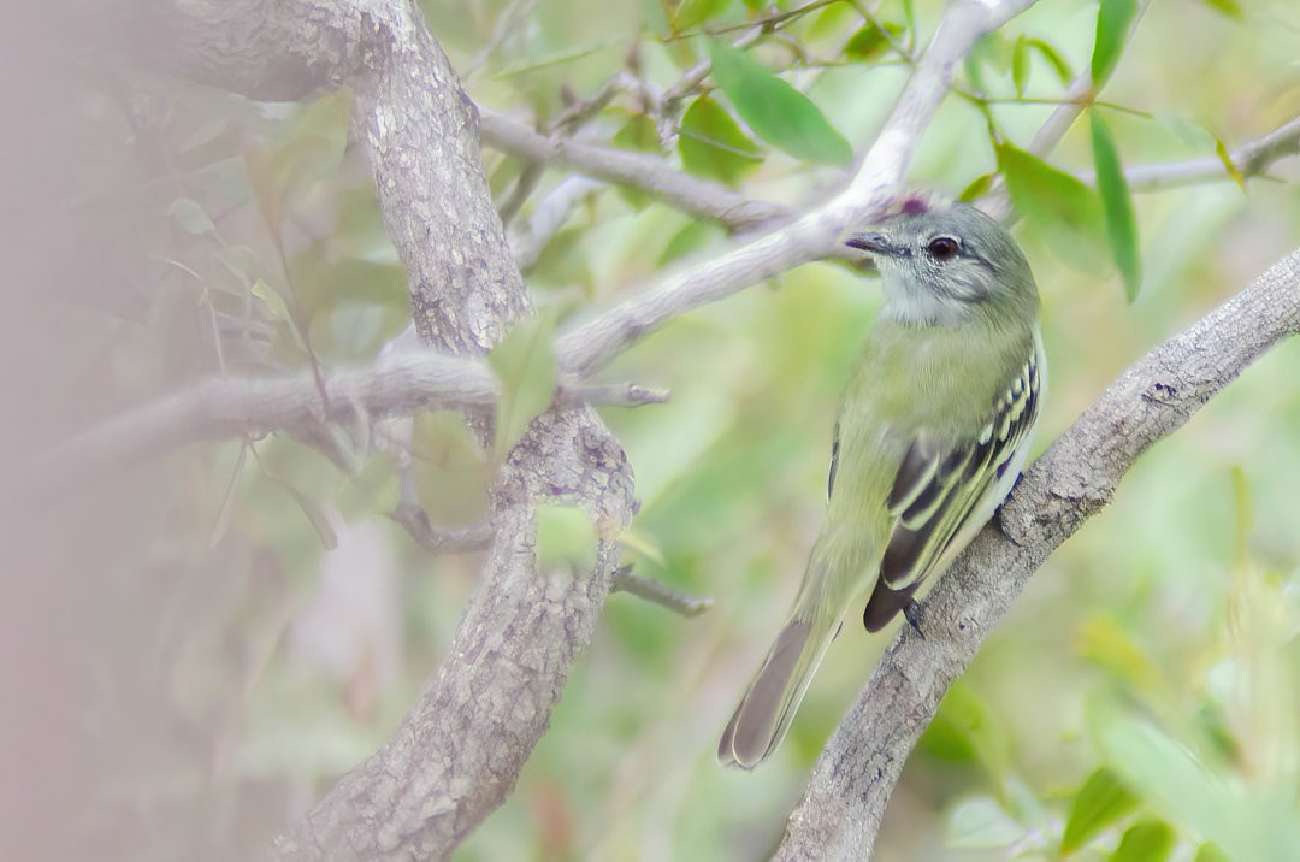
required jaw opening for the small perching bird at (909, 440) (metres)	0.035
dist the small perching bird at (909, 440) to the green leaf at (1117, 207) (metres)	0.073
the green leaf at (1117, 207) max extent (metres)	0.030
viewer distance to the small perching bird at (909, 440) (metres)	0.393
